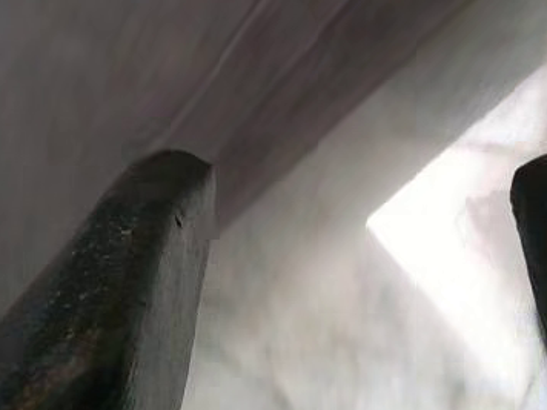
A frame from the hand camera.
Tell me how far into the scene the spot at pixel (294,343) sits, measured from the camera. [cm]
71.8 cm
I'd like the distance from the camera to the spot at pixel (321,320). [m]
0.705 m
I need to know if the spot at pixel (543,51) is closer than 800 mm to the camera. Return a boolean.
true
